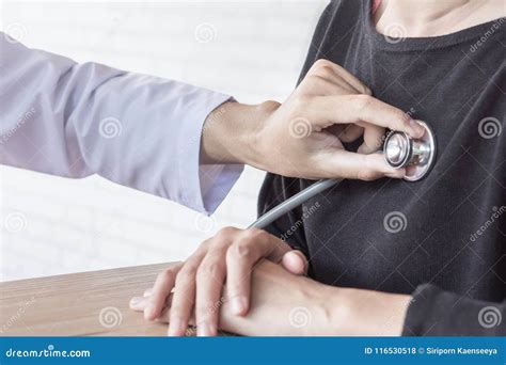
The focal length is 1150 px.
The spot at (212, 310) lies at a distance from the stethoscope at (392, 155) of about 7 inches.
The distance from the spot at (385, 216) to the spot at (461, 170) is 3 inches.
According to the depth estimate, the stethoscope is 32 inches from the camera.
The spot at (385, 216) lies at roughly 35 inches from the camera.
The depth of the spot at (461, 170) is 33 inches.
